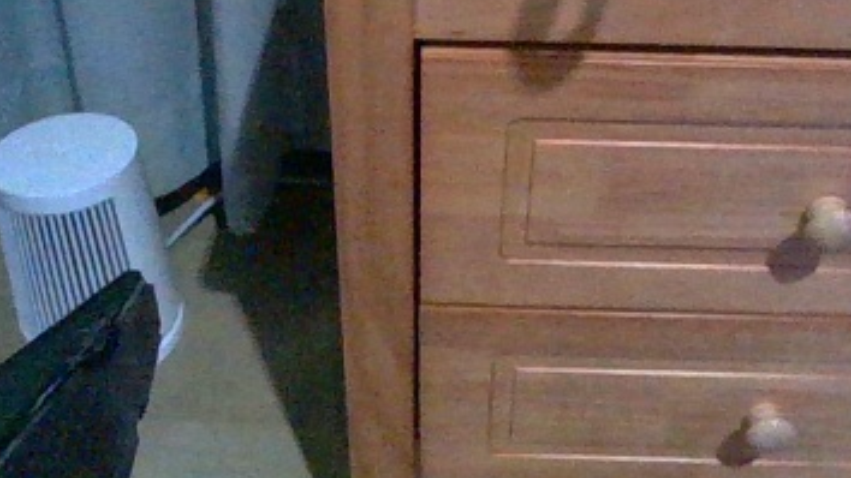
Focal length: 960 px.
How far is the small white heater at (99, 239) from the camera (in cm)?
71.2
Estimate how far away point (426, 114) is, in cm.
40.9
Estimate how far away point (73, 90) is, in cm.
83.1
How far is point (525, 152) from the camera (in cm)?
41.7
